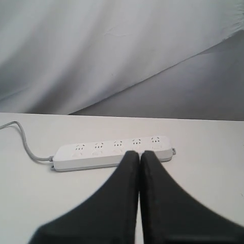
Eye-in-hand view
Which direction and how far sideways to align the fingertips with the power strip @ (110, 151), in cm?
5.2 centimetres left.

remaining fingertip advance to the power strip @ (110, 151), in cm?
~36.2 centimetres.

